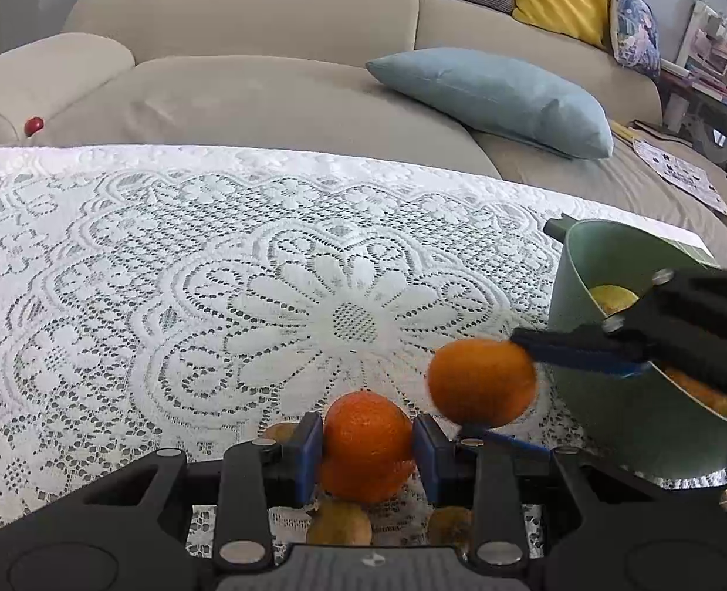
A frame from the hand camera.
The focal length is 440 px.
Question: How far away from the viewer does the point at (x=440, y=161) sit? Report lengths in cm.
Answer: 56.1 cm or so.

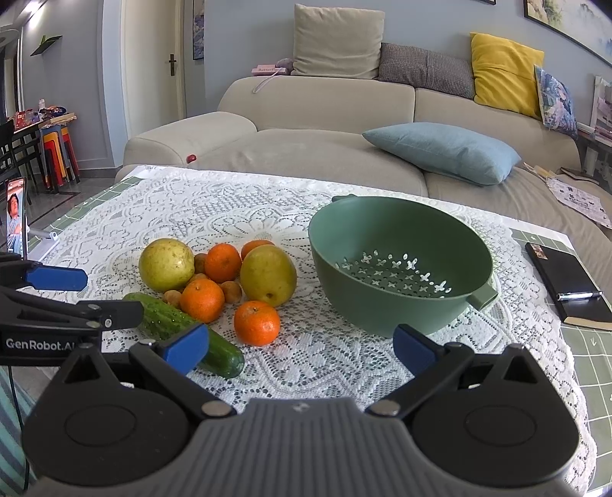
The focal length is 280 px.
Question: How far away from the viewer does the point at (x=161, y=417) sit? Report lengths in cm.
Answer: 4.9 cm or so.

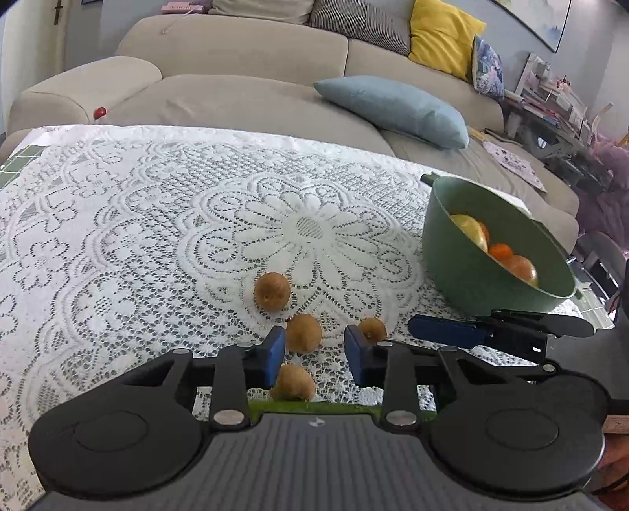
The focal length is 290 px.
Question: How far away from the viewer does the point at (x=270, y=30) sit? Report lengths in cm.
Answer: 90.2 cm or so.

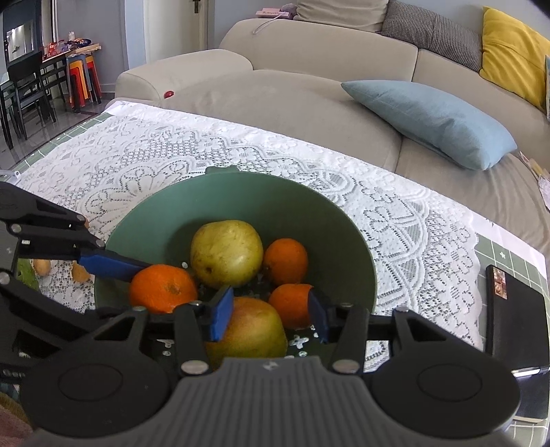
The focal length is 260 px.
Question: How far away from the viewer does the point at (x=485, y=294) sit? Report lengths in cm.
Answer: 24.0 cm or so.

